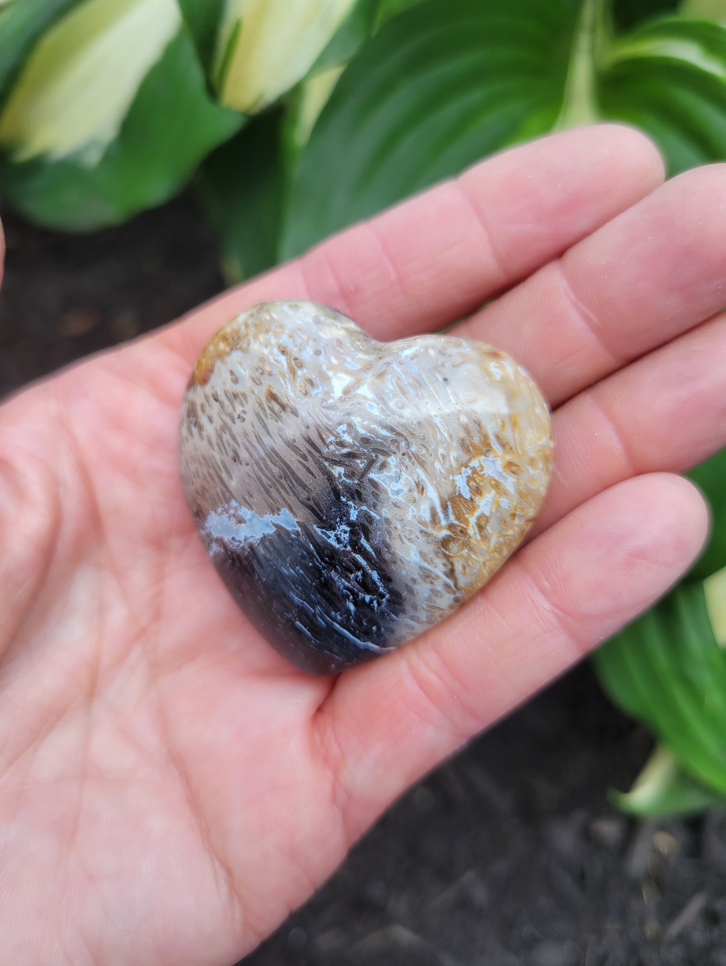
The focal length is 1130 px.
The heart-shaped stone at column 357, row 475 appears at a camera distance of 6.7 in.
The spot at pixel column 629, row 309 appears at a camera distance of 6.9 in.
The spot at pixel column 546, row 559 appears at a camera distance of 6.7 in.
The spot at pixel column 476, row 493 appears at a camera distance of 6.6 in.
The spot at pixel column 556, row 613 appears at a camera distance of 6.6 in.
